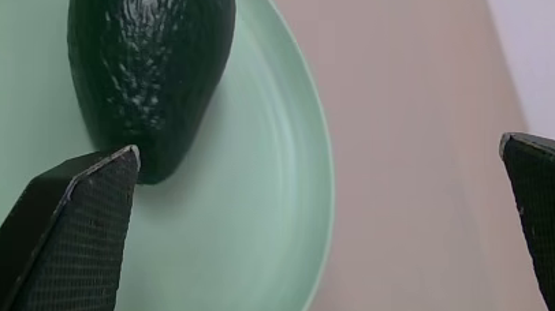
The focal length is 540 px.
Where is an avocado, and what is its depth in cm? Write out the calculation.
Location: (152, 7)
Endpoints: (68, 34), (225, 65)
Apparent span = √((225 − 68)² + (65 − 34)²) = 160 px
Actual span ≈ 5.0 cm
Depth = focal length × actual span ÷ apparent span = 540 × 5.0 ÷ 160 = 16.9 cm
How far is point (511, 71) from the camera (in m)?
0.554
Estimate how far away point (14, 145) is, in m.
0.162
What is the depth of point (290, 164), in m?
0.246
